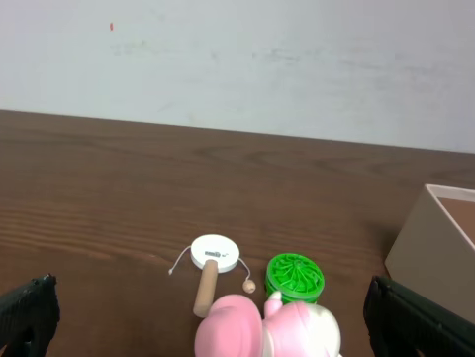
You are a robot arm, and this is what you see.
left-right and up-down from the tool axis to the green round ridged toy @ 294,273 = Right by 3.1 inches, then down by 5.2 inches
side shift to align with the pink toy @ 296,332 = Right by 2.5 inches
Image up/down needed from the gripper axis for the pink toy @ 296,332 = Down
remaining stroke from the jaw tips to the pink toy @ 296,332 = 3.3 inches
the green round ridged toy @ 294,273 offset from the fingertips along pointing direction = 6.1 inches
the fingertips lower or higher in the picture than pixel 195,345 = Higher
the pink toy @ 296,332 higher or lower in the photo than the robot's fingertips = Lower
